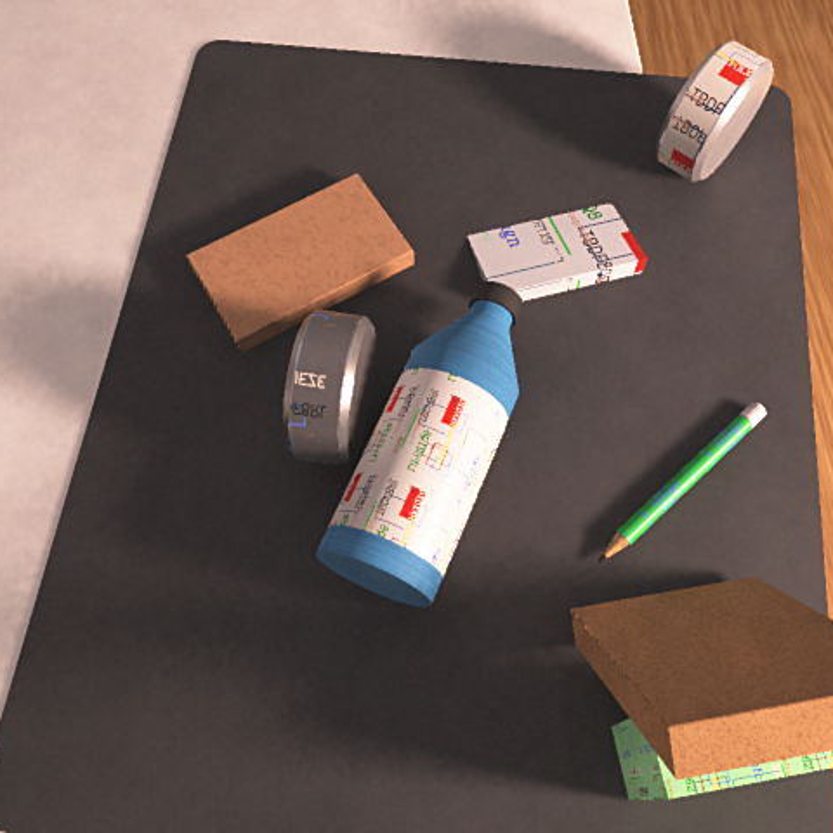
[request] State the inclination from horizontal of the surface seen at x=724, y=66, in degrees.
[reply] 6°
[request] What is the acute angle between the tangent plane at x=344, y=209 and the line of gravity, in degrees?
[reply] 90°
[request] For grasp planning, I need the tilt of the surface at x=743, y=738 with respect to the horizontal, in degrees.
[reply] 28°
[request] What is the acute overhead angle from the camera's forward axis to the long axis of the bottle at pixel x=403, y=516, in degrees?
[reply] 25°
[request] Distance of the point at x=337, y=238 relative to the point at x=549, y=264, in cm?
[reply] 13.8cm
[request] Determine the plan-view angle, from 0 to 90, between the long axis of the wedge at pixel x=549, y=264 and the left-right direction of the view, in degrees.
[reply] 15°
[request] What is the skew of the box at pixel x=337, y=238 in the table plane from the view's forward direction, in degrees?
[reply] 61°
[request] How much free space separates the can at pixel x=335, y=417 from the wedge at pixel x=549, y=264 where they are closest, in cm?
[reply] 8.6cm
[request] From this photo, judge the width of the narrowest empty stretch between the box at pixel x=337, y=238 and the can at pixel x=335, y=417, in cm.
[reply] 3.5cm
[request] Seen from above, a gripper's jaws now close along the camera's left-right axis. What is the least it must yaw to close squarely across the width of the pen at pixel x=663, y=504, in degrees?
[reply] 51°
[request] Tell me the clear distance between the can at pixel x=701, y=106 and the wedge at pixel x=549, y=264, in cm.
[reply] 4.1cm
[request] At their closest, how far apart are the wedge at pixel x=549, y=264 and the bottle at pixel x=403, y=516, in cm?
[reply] 1.1cm
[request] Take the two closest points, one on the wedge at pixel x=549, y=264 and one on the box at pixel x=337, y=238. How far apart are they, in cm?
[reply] 4.0cm
